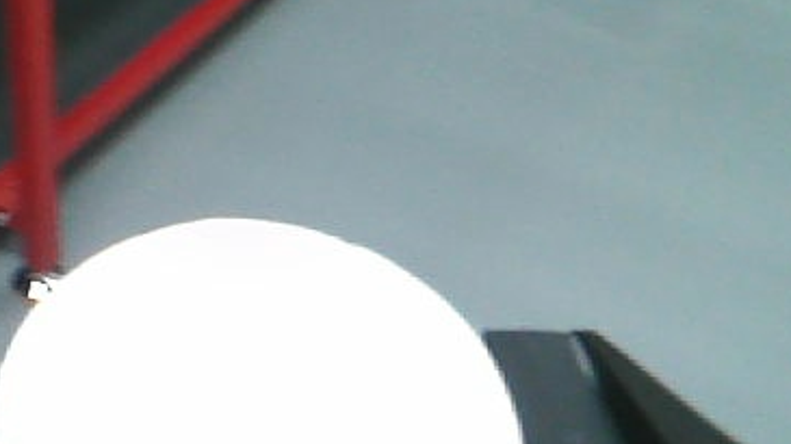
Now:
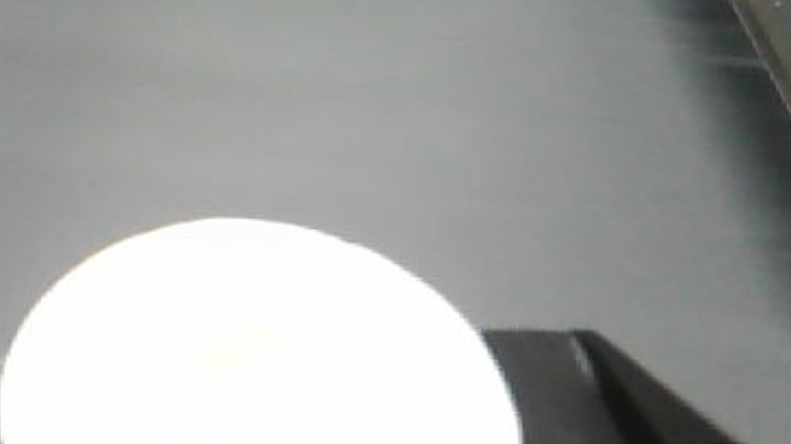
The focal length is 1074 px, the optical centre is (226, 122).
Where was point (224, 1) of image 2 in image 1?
[669, 113]
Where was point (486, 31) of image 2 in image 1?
out of view
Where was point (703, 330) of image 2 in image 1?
out of view
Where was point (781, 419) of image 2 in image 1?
out of view
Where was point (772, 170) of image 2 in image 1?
out of view
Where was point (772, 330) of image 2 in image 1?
out of view
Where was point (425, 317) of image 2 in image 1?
on the gripper
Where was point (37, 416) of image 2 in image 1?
on the gripper
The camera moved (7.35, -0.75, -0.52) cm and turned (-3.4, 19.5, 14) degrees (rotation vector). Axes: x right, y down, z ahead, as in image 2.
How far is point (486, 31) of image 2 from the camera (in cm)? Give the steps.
In image 1: out of view, so can't triangulate
Depth by eye ≈ 209.6 cm
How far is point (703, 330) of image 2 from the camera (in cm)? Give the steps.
In image 1: out of view, so can't triangulate
Depth by eye ≈ 153.6 cm
